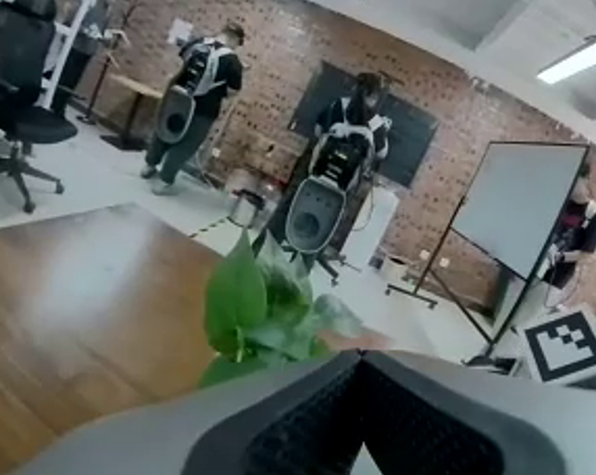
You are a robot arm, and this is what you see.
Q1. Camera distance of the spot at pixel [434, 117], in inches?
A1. 98.7 in.

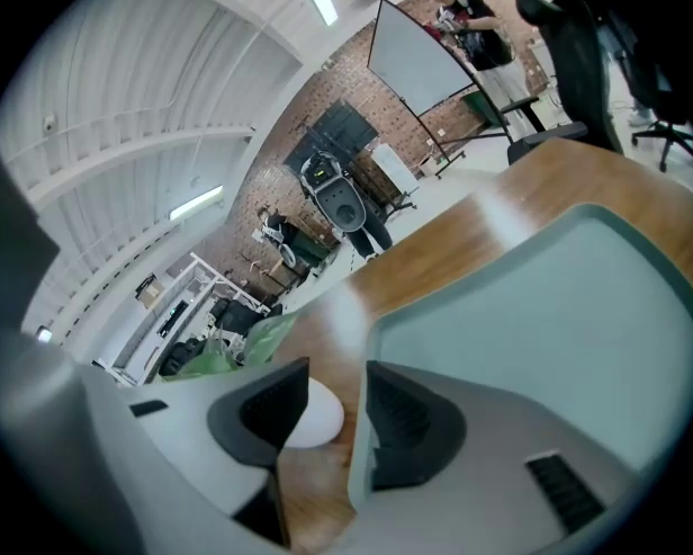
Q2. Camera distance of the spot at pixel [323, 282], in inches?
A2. 118.4 in.

